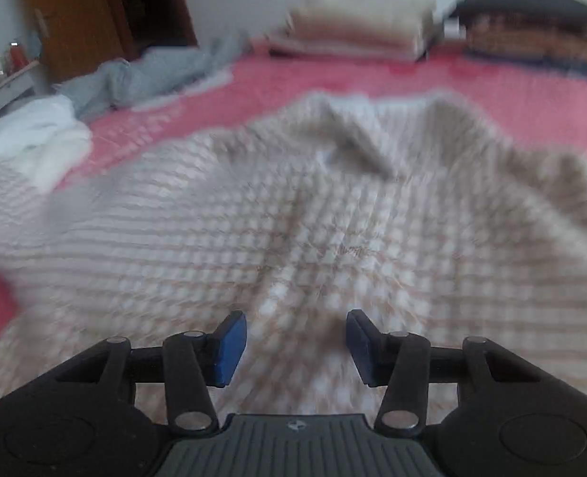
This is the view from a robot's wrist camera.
Can you measure the spot at pixel (x=285, y=376) to the spot at pixel (x=558, y=271)?
[a] 9.5 cm
[b] 13.8 cm
[c] 6.5 cm
[d] 20.2 cm
-> [b]
Can you measure the spot at pixel (x=403, y=111) to the spot at pixel (x=171, y=130)?
[a] 27.7 cm
[b] 42.3 cm
-> [a]
Can you measure the spot at pixel (x=286, y=317) to the spot at pixel (x=532, y=276)?
[a] 12.0 cm
[b] 5.6 cm
[c] 25.8 cm
[d] 2.6 cm
-> [a]
Where along the depth axis is the spot at pixel (x=558, y=271), counting from the camera?
[a] 8.2 cm
[b] 4.9 cm
[c] 13.7 cm
[d] 22.8 cm
-> [c]
The spot at pixel (x=403, y=111) and the spot at pixel (x=532, y=276): which one is nearer to the camera?
[a] the spot at pixel (x=532, y=276)
[b] the spot at pixel (x=403, y=111)
-> [a]
